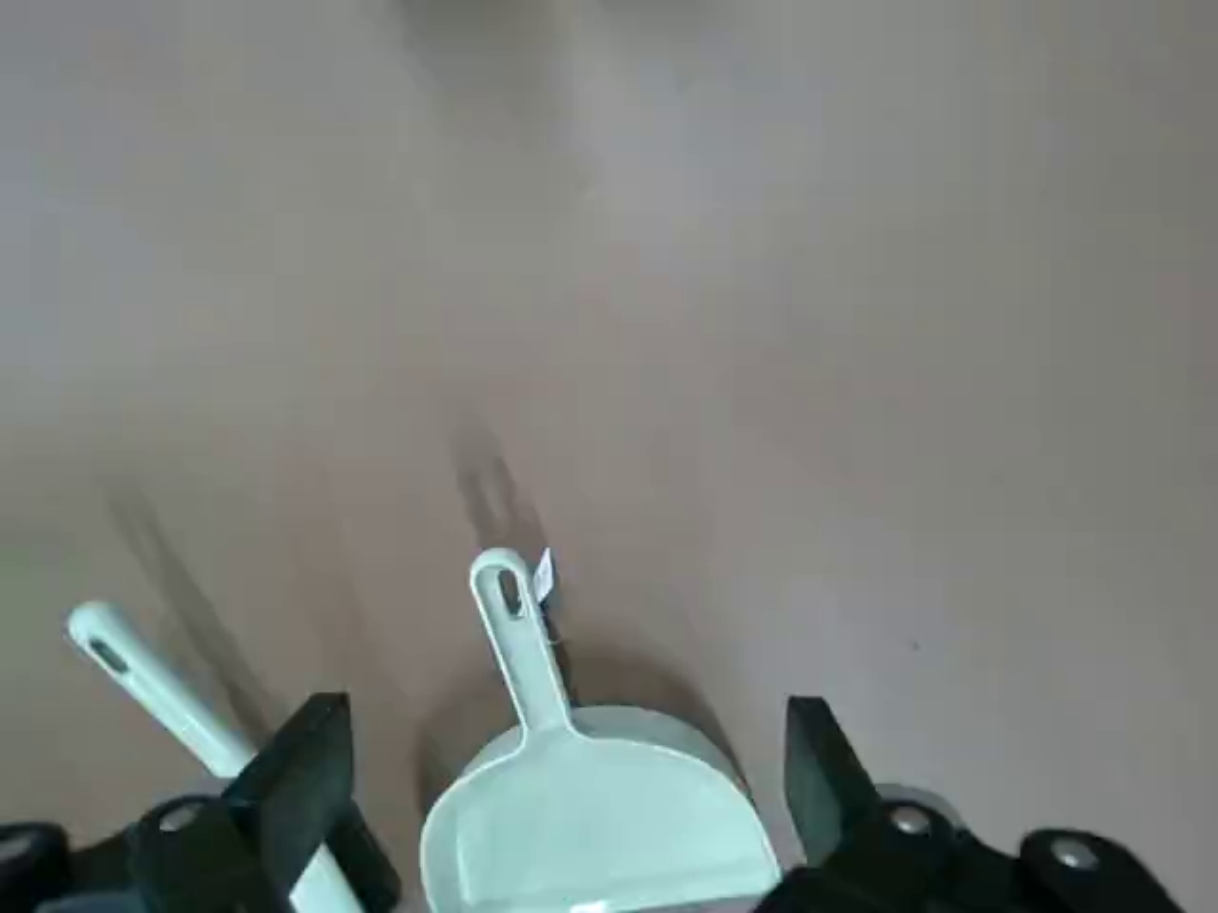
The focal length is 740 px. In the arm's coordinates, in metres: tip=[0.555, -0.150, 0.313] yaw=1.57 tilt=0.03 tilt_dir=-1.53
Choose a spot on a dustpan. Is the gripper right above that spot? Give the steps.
Dustpan: pixel (598, 809)
Going straight down, the gripper lands at: (624, 483)
Gap right in the image ≈ -0.020 m
Gap up in the image ≈ -0.225 m
Image right, in the arm's axes = (cos(yaw), sin(yaw)) = (cos(1.57), sin(1.57)) = (0.001, 1.000)
Image up, in the arm's axes = (-sin(yaw), cos(yaw)) = (-1.000, 0.001)
Move = gap right · image right + gap up · image up = -0.020 · (0.001, 1.000) + (-0.225) · (-1.000, 0.001) = (0.225, -0.020) m
Goal = tip + move = (0.555, -0.150) + (0.225, -0.020) = (0.780, -0.170) m
Length of the move = √(0.225² + (-0.020)²) = 0.226 m
Lined up (within 0.02 m)? 0.226 ≥ 0.02, so no
